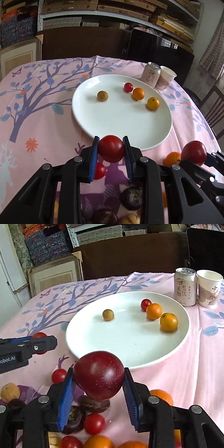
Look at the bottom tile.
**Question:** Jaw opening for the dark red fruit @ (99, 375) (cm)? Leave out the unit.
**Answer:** 3.7

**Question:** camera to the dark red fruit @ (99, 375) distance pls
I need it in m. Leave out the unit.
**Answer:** 0.098

